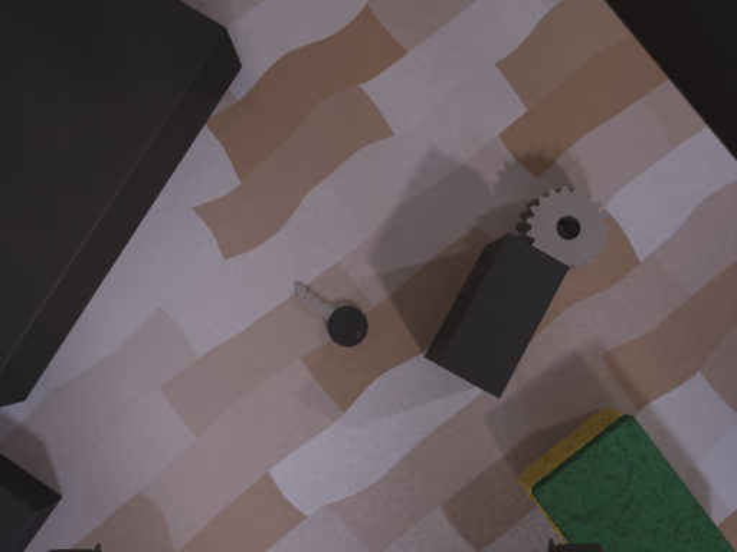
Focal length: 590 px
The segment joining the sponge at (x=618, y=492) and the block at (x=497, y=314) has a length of 4.0 inches.
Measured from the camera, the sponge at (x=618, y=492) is 10.6 inches away.
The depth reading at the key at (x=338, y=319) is 11.6 inches.
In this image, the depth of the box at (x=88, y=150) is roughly 10.2 inches.
